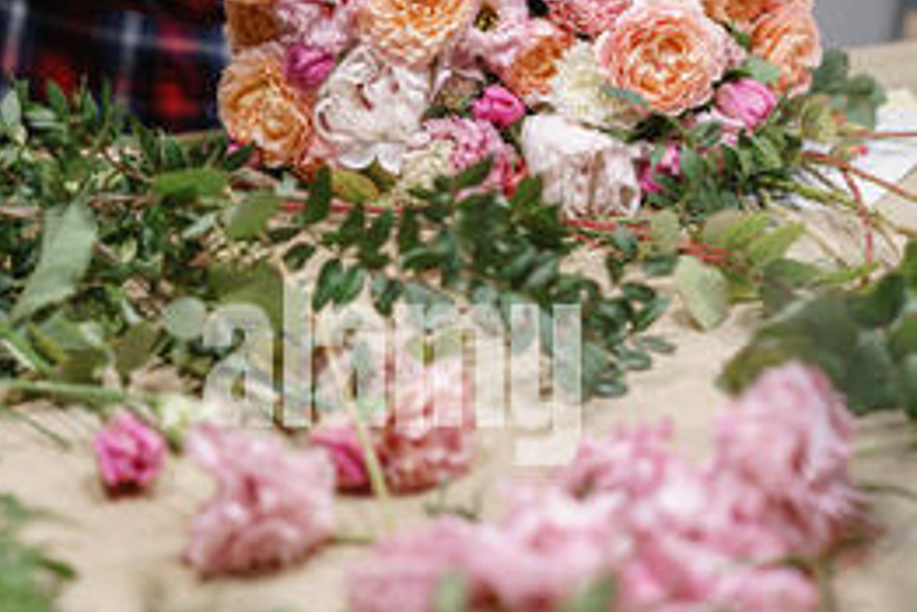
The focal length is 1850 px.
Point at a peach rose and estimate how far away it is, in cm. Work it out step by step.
Position in the image: (666, 57)
Opposite edges: (596, 50), (729, 64)
Size in the image = √((729 − 596)² + (64 − 50)²) = 134 px
Physical size ≈ 8.0 cm
Depth = focal length × physical size / size in the image = 1850 × 8.0 / 134 = 110.4 cm
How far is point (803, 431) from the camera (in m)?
0.772
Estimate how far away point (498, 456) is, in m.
0.920
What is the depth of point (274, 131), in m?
1.146
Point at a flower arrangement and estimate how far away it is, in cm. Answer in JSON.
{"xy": [509, 1], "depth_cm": 112.8}
